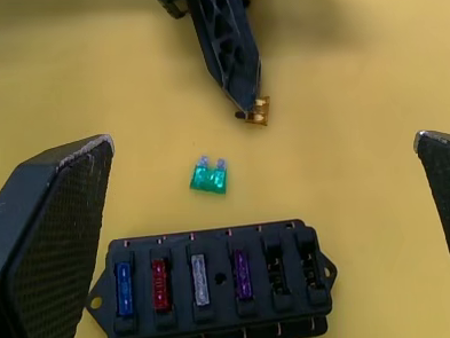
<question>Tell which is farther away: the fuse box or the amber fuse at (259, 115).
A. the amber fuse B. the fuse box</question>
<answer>A.</answer>
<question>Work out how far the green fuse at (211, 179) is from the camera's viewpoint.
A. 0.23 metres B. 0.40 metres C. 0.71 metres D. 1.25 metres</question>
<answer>A.</answer>
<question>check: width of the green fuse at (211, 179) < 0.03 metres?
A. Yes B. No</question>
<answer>A.</answer>
